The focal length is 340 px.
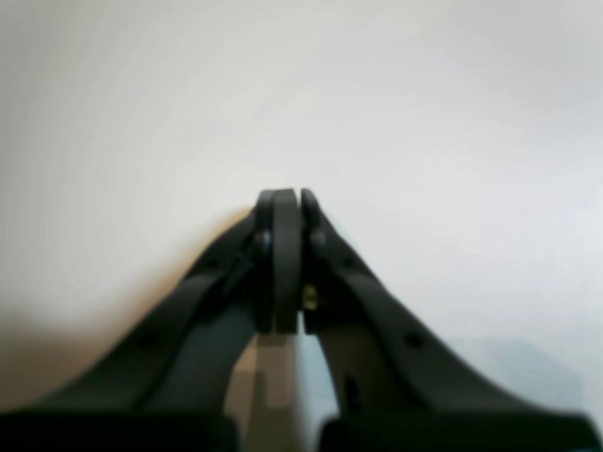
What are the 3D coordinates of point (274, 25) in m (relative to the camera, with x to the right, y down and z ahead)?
(-0.011, -0.077, 0.132)

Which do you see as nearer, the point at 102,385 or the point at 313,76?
the point at 102,385

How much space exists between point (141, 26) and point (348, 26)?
0.266 feet

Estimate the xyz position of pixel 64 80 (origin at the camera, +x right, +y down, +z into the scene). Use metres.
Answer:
(-0.094, -0.058, 0.131)

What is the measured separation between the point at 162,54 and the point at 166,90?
1.5 centimetres

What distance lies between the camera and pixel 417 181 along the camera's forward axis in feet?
0.401

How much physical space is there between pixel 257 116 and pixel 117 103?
0.181 feet

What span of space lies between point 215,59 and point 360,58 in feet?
0.181

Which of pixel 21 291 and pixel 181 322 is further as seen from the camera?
pixel 21 291

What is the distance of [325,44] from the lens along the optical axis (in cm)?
12.9

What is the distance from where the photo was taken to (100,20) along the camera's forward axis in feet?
0.433

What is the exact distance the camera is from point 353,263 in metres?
0.088

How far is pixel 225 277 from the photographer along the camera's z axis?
0.081 meters

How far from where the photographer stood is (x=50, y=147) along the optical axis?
0.422 ft

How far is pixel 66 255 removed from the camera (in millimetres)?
124

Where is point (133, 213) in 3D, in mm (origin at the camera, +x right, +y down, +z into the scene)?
(-63, -5, 125)

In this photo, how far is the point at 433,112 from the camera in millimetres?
124

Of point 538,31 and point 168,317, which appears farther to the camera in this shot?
point 538,31

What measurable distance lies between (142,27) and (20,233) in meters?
0.094

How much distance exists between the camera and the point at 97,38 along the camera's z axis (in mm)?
132

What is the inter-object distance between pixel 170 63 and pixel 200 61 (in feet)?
0.038
